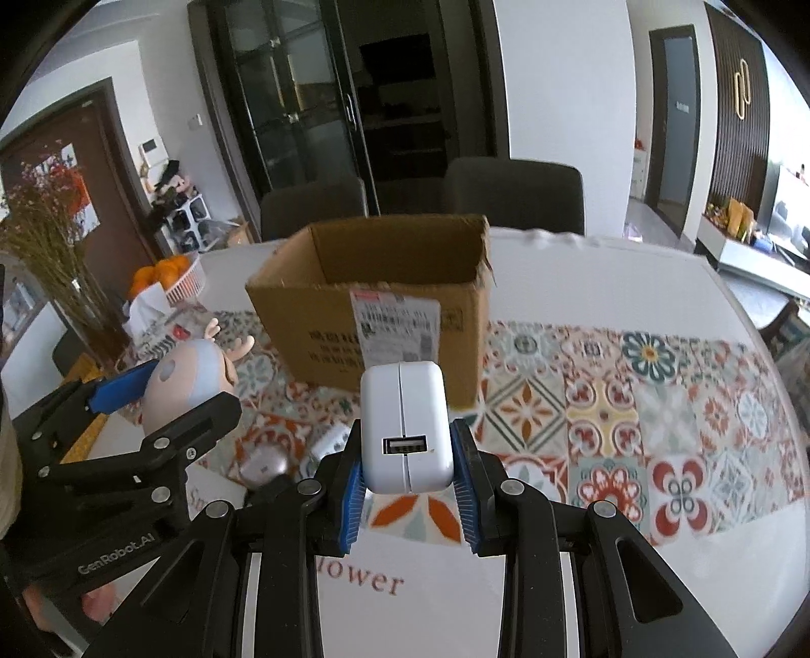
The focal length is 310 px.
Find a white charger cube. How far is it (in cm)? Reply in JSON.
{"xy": [406, 425], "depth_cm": 9.5}
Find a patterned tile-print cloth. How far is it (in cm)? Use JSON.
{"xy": [662, 410], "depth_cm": 27.4}
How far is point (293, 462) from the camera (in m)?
0.310
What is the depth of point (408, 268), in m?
0.384
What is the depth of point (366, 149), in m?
1.355
